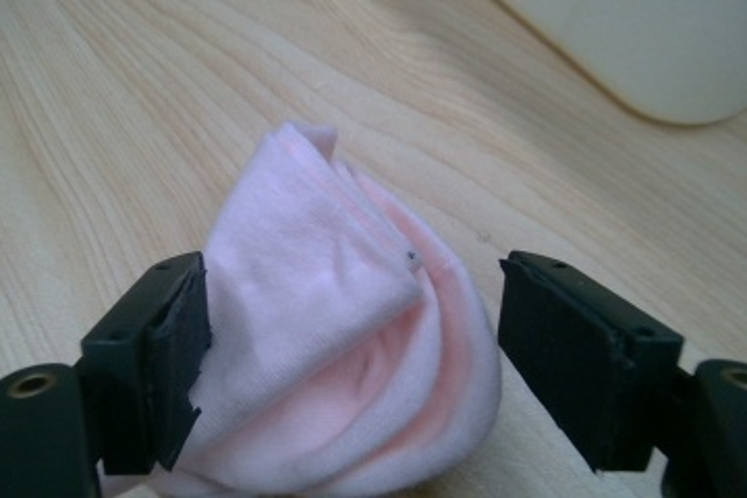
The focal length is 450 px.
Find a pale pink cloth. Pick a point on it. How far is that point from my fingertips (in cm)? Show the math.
Where the fingertips would meet: at (350, 275), depth: about 11.2 cm
Pale pink cloth: at (347, 386), depth: about 8.2 cm
Forward = object depth - fingertip depth = 8.2 - 11.2 = -3.0 cm
Right of the fingertips: about -0.3 cm
Down from the fingertips: about 1.9 cm
Distance = sqrt(forward^2 + right^2 + down^2) = sqrt((-3.0)^2 + (-0.3)^2 + 1.9^2) = 3.6 cm
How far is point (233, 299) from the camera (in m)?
0.09
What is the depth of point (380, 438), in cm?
7.8
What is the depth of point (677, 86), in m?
0.14
